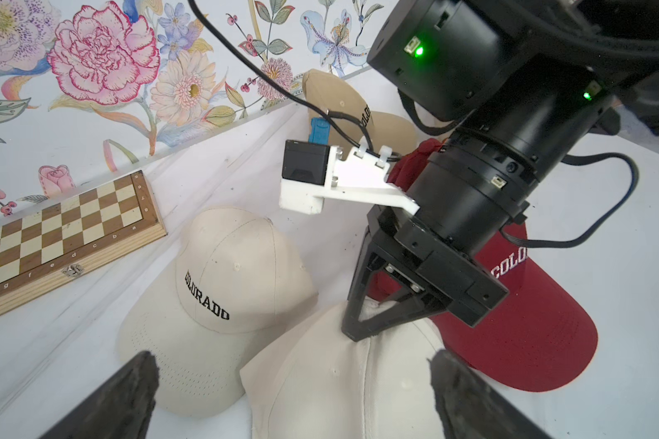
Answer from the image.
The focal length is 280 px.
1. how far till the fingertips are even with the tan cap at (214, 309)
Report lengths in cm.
14.6
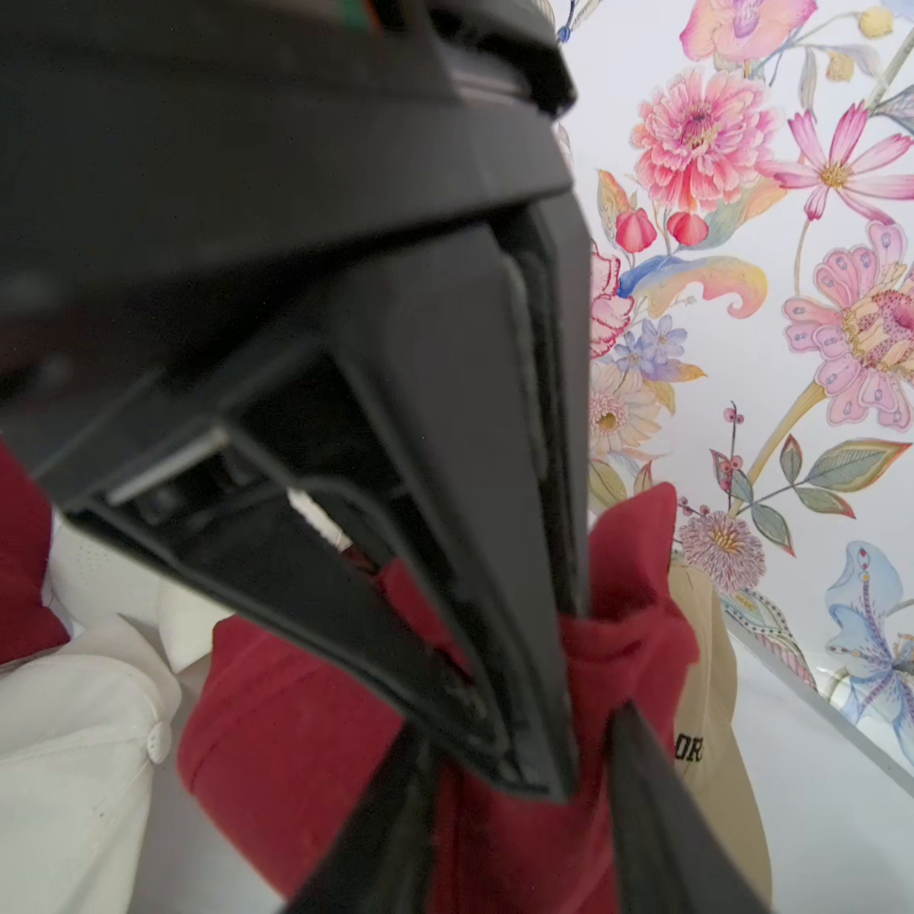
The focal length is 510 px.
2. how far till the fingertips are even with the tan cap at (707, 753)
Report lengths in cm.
16.3
